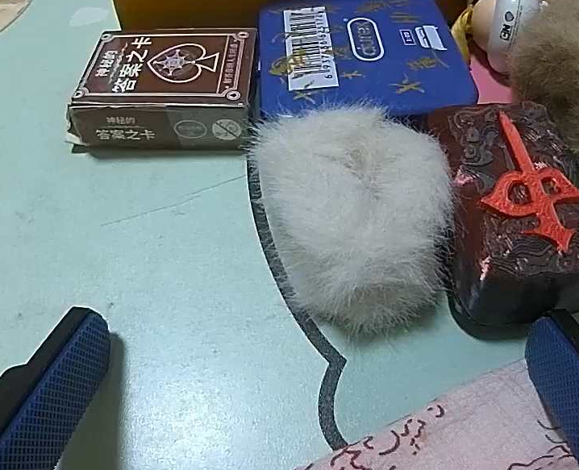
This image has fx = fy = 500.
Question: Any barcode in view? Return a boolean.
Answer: true

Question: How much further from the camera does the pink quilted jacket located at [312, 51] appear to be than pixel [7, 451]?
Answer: no pink quilted jacket visible

